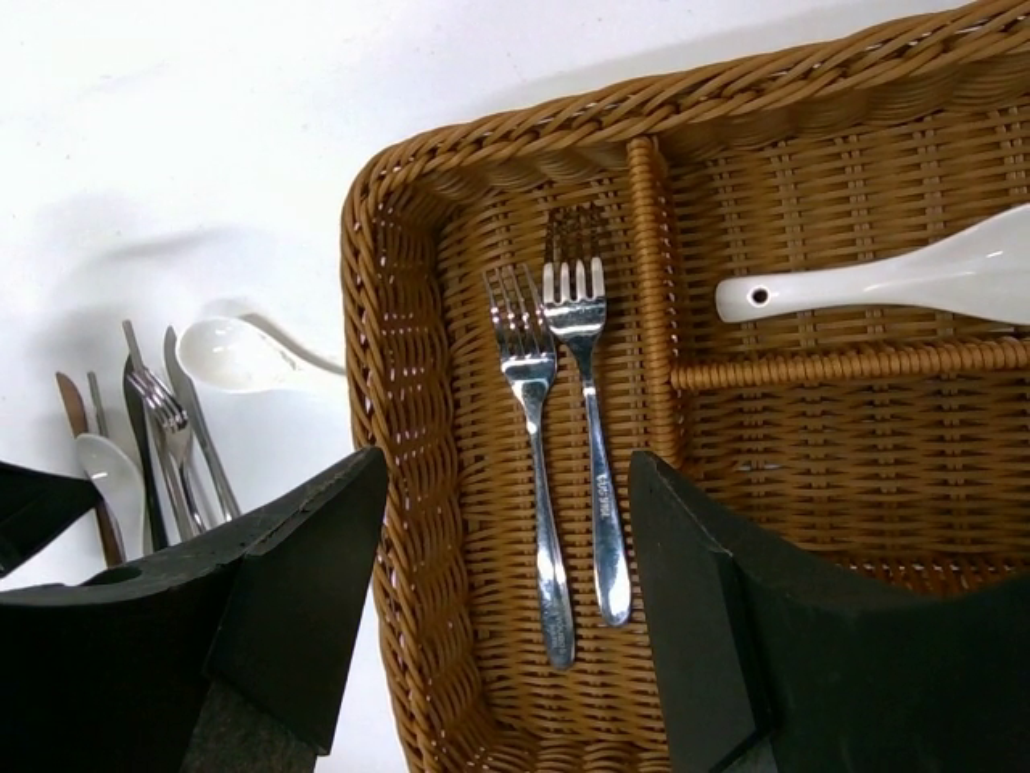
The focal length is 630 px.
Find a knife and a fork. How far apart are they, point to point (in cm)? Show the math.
Knife: pixel (70, 393), depth ≈ 41.1 cm
Fork: pixel (520, 329), depth ≈ 28.9 cm
Difference in the image plane ≈ 30.0 cm
Depth difference = 41.1 − 28.9 = 12.2 cm
Total distance = √(difference in the image plane² + depth difference²) = √(30.0² + 12.2²) = 32.4 cm
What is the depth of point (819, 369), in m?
0.21
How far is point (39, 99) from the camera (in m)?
0.40
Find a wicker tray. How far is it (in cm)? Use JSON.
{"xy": [866, 430], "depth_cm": 25.3}
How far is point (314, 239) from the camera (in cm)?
33.8
